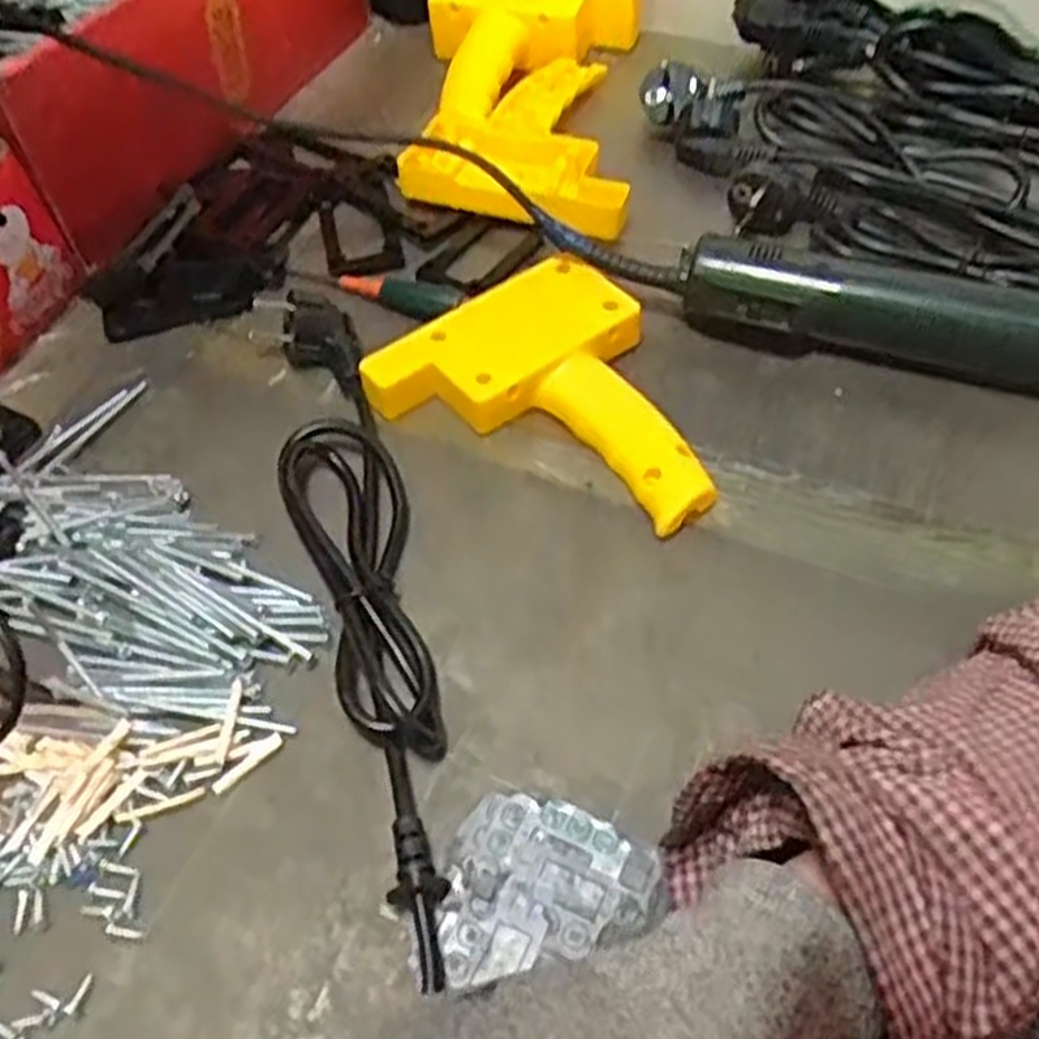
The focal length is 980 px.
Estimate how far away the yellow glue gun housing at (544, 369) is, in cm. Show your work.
Edges: (370, 353), (715, 502)
Actual size ≈ 17.5 cm
Size in pixels = √((715 - 370)² + (502 - 353)²) = 376 px
Depth = focal length · actual size / size in pixels = 980 · 17.5 / 376 = 45.6 cm
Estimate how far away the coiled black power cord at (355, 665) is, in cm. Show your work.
Edges: (289, 291), (447, 890)
Actual size ≈ 25.3 cm
Size in pixels = √((447 - 289)² + (890 - 291)²) = 619 px
Depth = focal length · actual size / size in pixels = 980 · 25.3 / 619 = 40.1 cm
